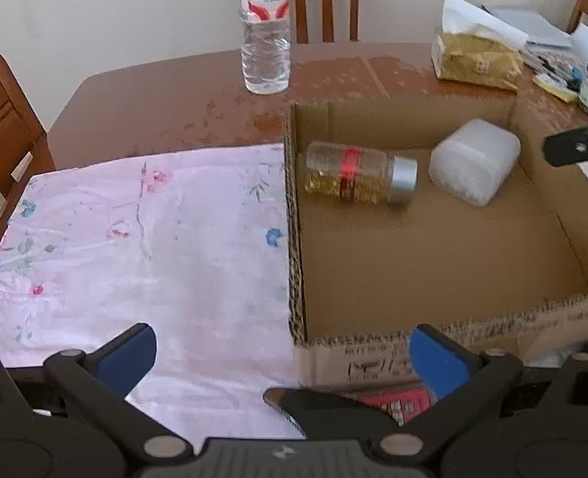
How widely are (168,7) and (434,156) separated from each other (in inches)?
44.22

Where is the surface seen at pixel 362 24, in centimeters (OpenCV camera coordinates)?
(23.2, -71.7, 120.2)

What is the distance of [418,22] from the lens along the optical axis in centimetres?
120.7

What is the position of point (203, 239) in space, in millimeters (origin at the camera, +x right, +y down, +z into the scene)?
(-77, 1, 340)

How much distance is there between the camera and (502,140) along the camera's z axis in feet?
1.112

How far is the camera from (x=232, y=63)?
1.931ft

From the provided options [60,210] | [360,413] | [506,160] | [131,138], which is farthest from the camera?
[131,138]

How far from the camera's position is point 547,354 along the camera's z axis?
24.3 centimetres

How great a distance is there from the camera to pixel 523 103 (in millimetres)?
354

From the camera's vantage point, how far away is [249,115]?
0.478m

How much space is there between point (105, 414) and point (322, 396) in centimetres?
18.1

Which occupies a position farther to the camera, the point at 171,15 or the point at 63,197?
the point at 171,15

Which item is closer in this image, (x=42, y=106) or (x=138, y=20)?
(x=138, y=20)

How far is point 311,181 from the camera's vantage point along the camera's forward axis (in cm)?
33.7

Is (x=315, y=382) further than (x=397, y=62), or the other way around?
(x=397, y=62)

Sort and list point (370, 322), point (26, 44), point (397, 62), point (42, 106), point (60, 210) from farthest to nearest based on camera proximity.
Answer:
point (42, 106), point (26, 44), point (397, 62), point (60, 210), point (370, 322)

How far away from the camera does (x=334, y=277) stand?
0.295m

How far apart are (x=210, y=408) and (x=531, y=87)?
0.628 metres

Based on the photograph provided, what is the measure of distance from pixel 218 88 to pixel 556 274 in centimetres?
47.3

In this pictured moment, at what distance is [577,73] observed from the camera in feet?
1.759

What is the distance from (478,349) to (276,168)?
0.861 ft

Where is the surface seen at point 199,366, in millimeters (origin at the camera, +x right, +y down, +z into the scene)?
(-65, 88, 262)

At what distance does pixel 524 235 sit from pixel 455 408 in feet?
0.975
